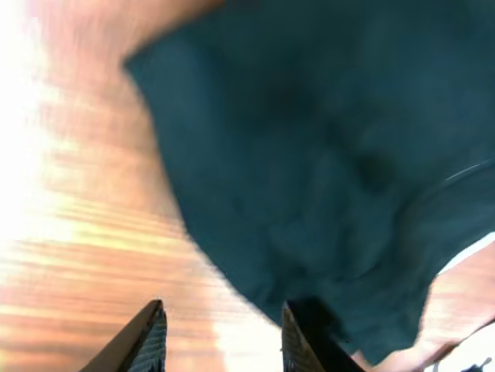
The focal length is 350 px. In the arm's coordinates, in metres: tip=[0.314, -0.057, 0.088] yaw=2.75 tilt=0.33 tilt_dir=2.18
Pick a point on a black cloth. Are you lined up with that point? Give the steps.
Black cloth: pixel (360, 117)
Spot straight below the gripper: (169, 144)
Error right in the image ≈ 0.104 m
Error up in the image ≈ 0.006 m
Image right, in the arm's axes = (cos(yaw), sin(yaw)) = (cos(2.75), sin(2.75)) = (-0.924, 0.382)
Image up, in the arm's axes = (-sin(yaw), cos(yaw)) = (-0.382, -0.924)
Move = error right · image right + error up · image up = 0.104 · (-0.924, 0.382) + 0.006 · (-0.382, -0.924) = (-0.098, 0.034) m
Target = tip + move = (0.314, -0.057) + (-0.098, 0.034) = (0.216, -0.023) m
Length of the move = √((-0.098)² + 0.034²) = 0.104 m
Lined up (within 0.02 m)? 0.104 ≥ 0.02, so no
